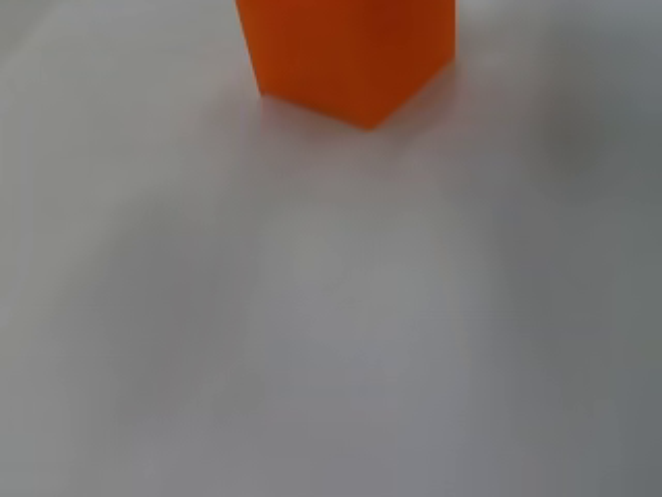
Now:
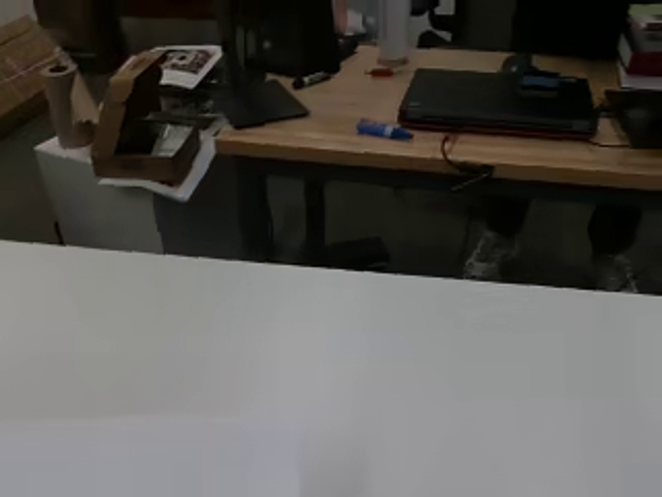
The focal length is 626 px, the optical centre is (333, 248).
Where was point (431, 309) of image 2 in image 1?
out of view
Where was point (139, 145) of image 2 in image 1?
out of view
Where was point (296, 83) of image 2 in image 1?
out of view
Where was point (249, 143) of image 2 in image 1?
out of view
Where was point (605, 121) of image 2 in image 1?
out of view
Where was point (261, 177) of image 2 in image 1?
out of view
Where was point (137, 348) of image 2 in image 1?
out of view
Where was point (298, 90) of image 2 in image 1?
out of view
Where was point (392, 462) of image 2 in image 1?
out of view
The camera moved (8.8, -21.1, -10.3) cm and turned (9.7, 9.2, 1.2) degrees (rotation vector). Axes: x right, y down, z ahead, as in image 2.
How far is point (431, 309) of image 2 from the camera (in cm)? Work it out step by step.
Same point in image 1: out of view, so can't triangulate
Depth by eye ≈ 60.1 cm
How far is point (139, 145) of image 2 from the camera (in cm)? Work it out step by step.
Same point in image 1: out of view, so can't triangulate
Depth by eye ≈ 138.5 cm
